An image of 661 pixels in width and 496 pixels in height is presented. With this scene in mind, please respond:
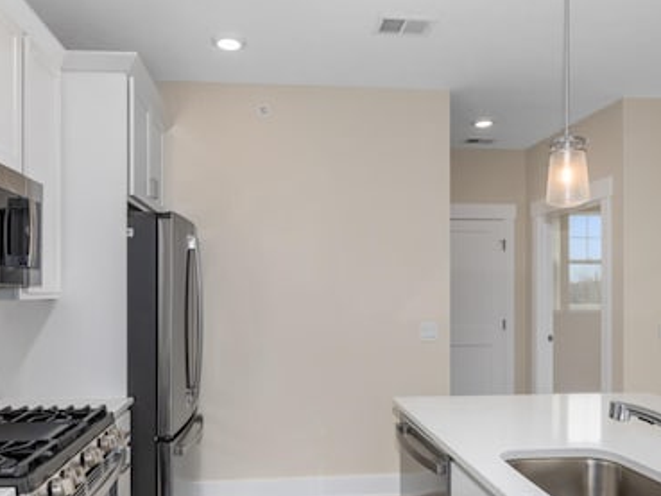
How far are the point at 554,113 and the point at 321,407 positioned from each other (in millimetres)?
2845

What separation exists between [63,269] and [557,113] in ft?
12.1

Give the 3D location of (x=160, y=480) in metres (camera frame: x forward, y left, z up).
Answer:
(2.45, 0.79, -1.08)

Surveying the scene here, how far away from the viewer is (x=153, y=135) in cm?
318

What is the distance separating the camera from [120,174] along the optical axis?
264 cm

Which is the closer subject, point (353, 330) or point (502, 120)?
point (353, 330)

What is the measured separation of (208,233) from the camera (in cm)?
360

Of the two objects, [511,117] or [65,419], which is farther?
[511,117]

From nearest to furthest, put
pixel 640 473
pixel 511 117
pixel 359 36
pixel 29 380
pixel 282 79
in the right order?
pixel 640 473 → pixel 29 380 → pixel 359 36 → pixel 282 79 → pixel 511 117

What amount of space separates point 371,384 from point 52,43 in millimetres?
2641

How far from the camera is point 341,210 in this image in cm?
374

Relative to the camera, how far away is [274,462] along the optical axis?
11.5ft

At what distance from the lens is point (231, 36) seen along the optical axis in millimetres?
3017

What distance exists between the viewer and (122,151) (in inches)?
104

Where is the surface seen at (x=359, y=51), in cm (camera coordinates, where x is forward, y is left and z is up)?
(323, -15, 110)

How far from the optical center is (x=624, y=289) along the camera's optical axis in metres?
3.94

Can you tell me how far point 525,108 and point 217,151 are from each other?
230 cm

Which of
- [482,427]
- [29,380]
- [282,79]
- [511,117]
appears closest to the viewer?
[482,427]

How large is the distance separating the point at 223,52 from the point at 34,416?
2.19 metres

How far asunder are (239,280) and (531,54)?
2.20 metres

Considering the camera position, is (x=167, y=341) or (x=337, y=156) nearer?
(x=167, y=341)

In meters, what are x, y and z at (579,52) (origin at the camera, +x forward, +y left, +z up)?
(3.30, -1.40, 1.09)

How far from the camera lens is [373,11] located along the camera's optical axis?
2.80 meters
